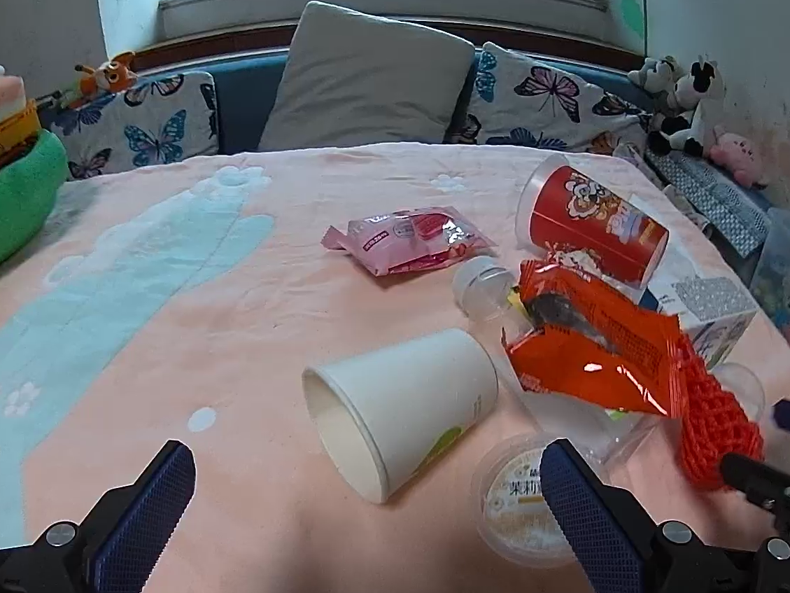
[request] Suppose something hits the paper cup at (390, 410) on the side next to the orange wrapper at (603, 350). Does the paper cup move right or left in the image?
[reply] Left
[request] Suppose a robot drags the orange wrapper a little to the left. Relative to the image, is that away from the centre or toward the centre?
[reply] Toward the centre
